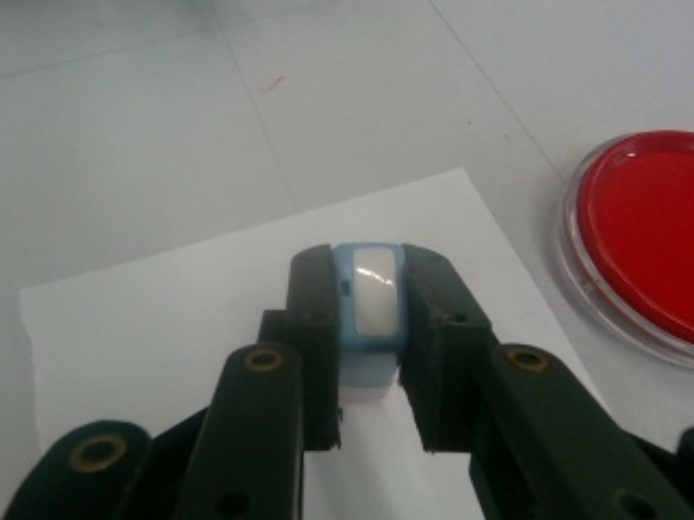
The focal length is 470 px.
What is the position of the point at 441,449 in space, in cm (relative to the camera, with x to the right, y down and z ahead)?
(1.5, 3.1, 7.8)

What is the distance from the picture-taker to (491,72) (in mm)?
192

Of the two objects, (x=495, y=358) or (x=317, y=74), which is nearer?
(x=495, y=358)

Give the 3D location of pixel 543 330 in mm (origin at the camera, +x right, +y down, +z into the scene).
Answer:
(59, 21, 144)

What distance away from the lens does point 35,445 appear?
12.0 cm

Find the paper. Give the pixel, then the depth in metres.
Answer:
(168,326), 0.136 metres

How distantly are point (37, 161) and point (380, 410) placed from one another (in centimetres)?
14.3

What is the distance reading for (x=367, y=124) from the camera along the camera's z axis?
17.6cm

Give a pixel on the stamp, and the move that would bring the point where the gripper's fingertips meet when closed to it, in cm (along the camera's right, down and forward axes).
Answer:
[371,310], offset (0.1, 0.3, -2.3)

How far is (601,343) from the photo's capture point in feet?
0.470

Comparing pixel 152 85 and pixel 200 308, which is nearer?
pixel 200 308

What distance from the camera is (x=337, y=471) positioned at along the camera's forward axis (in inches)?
4.80

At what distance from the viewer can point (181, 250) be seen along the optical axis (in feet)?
0.484

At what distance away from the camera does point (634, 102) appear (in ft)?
0.622

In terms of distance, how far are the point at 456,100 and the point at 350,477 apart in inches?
5.51

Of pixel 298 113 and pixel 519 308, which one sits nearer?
pixel 519 308

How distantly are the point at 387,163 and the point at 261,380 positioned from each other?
118 mm

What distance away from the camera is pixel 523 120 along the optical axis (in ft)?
0.596

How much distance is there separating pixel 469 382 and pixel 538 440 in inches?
0.82
